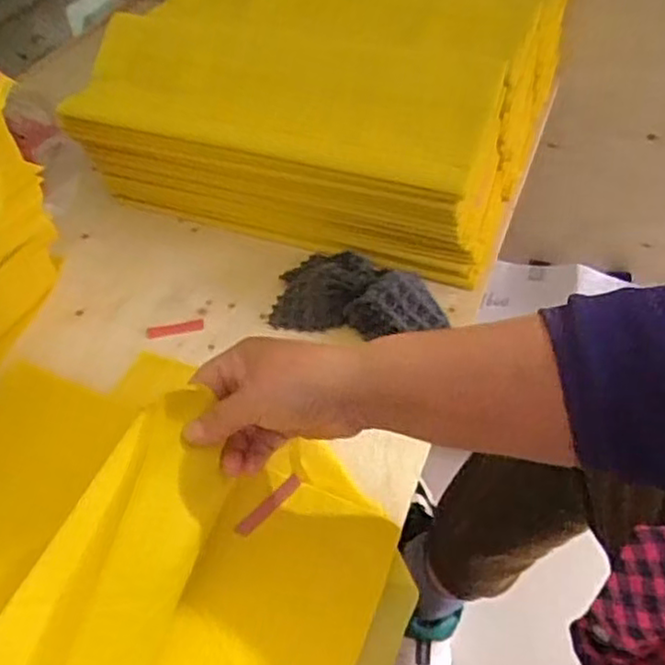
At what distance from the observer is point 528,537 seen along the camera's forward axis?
2.211 feet

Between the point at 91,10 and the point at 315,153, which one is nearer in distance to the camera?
the point at 315,153

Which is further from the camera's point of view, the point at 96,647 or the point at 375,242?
the point at 375,242

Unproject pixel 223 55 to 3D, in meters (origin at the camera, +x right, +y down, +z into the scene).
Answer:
(-0.098, -0.248, 0.601)

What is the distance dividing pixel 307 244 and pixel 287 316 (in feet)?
0.326

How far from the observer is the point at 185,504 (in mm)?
413

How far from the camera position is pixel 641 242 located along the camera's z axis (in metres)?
0.964

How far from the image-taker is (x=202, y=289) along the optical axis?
0.608m

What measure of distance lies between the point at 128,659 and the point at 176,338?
0.255 meters

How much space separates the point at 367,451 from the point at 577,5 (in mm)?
631

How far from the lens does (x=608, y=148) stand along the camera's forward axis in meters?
0.906

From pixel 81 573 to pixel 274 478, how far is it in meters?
0.146

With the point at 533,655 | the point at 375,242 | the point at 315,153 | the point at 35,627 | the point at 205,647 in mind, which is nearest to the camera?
the point at 35,627

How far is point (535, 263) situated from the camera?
3.367ft

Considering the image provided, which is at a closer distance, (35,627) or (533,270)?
(35,627)

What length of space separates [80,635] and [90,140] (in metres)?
0.424

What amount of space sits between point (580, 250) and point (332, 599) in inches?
28.44

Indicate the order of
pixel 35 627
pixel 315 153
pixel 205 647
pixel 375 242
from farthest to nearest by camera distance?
pixel 375 242 > pixel 315 153 > pixel 205 647 > pixel 35 627

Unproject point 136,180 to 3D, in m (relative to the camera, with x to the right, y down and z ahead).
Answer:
(-0.187, -0.145, 0.641)

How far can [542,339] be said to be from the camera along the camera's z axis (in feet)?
1.181

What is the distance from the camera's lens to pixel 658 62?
0.826 meters

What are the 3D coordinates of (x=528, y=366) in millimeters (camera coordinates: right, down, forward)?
(101, 17, 361)

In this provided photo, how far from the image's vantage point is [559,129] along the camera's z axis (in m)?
0.926
